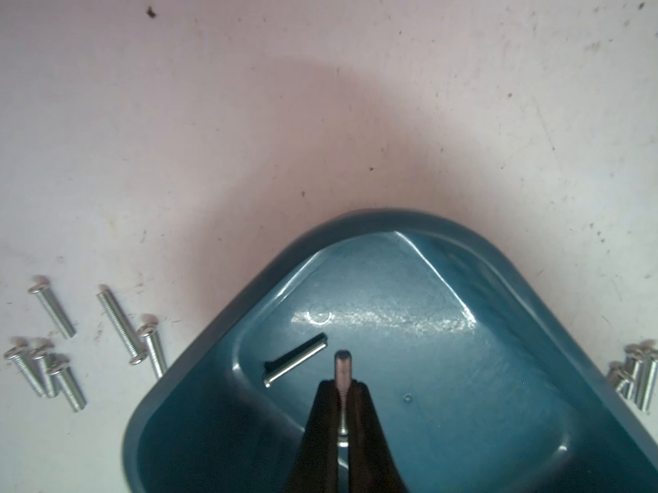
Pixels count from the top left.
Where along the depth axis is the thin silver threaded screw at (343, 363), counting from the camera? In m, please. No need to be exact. It's about 0.09 m away.
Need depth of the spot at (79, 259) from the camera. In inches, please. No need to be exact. It's roughly 6 in from the lens.
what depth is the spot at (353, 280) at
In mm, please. 152 mm or so.
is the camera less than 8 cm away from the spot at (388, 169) No.
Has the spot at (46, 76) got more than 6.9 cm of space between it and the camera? Yes.
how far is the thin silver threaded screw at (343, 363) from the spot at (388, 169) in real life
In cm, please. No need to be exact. I'd say 9 cm.
